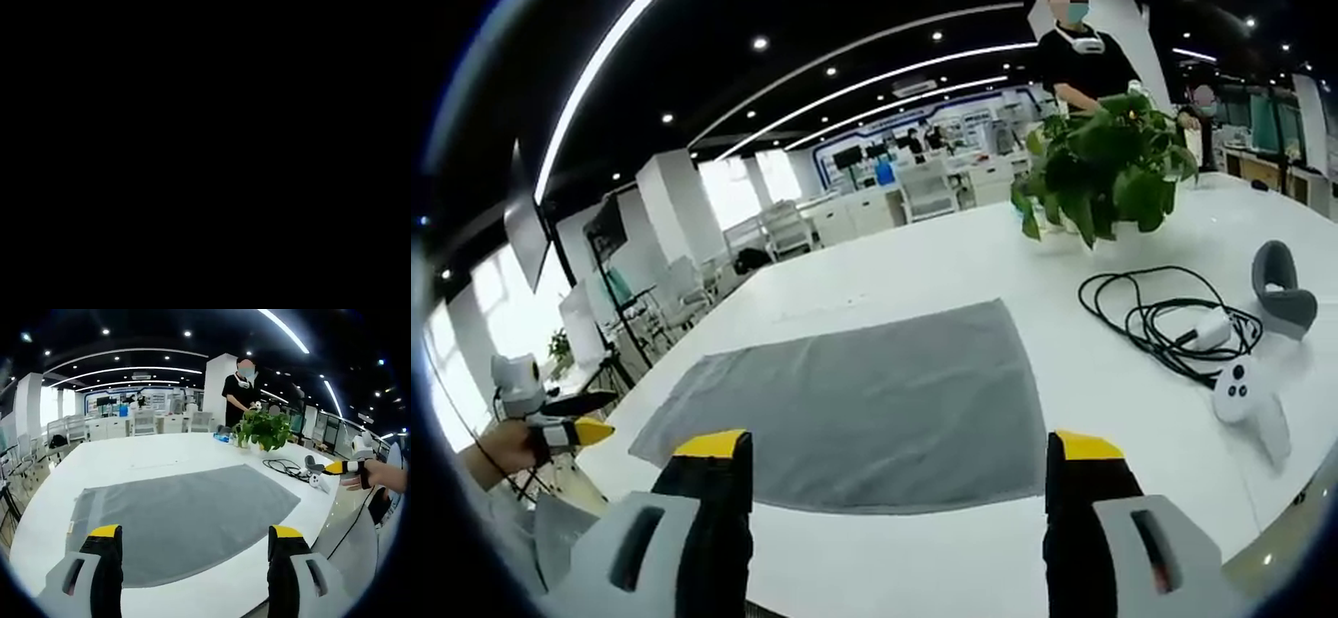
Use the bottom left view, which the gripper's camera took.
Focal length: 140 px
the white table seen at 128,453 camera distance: 65 cm
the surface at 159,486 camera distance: 43 cm
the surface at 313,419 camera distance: 420 cm
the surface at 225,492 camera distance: 43 cm
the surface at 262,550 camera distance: 23 cm
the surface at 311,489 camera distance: 48 cm
